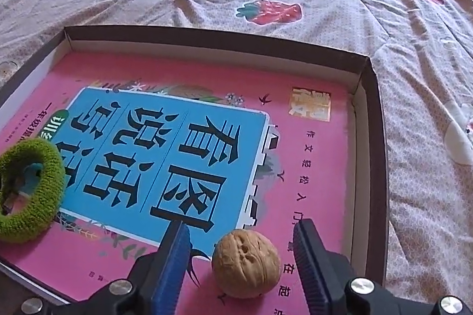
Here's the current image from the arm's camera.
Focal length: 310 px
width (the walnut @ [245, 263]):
3.1 cm
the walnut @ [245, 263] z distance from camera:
12.7 cm
